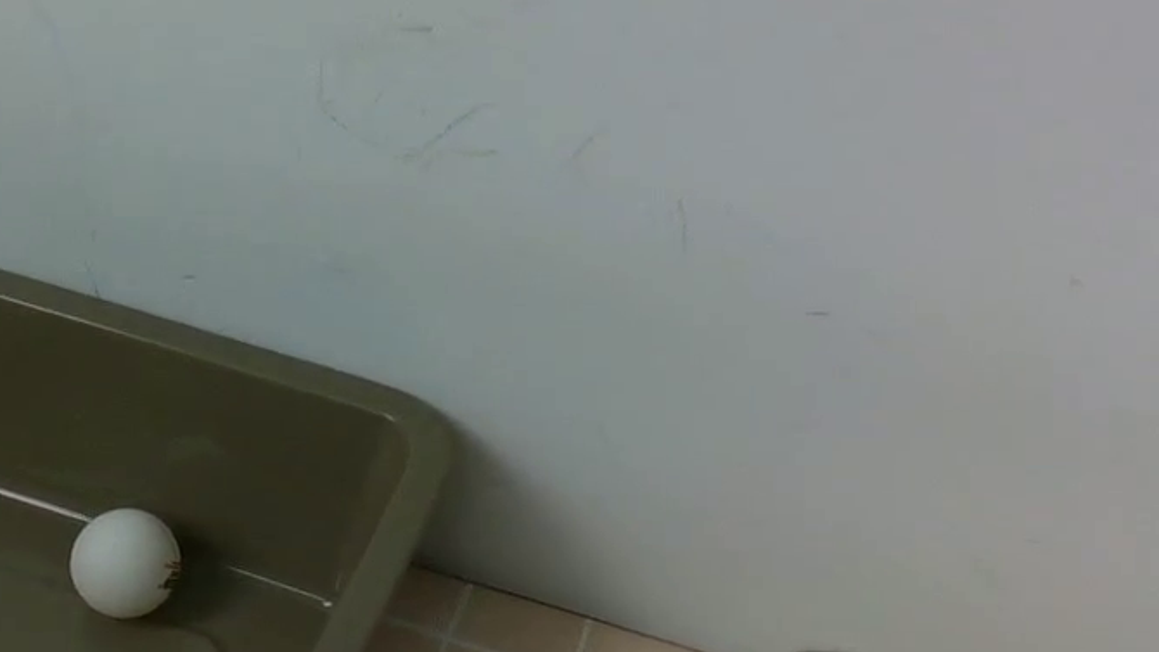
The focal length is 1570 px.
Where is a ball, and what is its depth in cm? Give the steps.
Position in the image: (121, 545)
Opposite edges: (101, 515), (149, 611)
Apparent size = sqrt((149 - 101)^2 + (611 - 515)^2) = 107 px
Real size: about 3.9 cm
Depth = focal length * real size / apparent size = 1570 * 3.9 / 107 = 57.2 cm
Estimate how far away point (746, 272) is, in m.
0.480
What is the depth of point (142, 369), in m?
0.575
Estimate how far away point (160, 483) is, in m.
0.602
